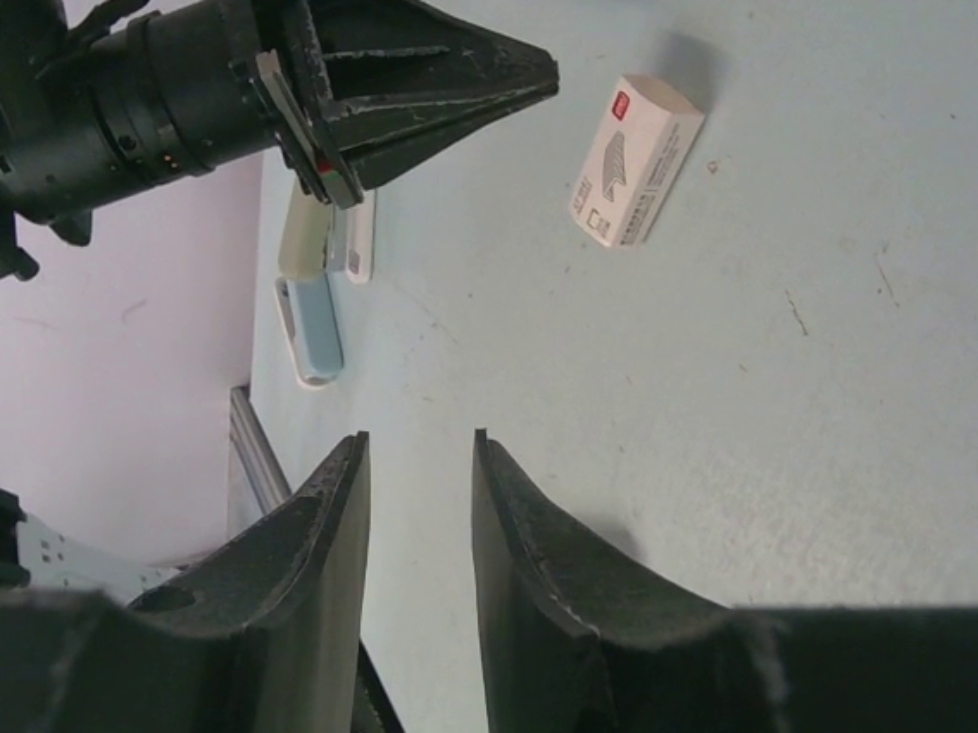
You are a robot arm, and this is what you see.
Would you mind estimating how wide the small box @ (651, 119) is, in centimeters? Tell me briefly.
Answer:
The real-world width of the small box @ (651, 119) is close to 3.1 centimeters.
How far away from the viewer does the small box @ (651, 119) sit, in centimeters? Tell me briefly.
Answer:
The z-distance from the camera to the small box @ (651, 119) is 24.4 centimeters.
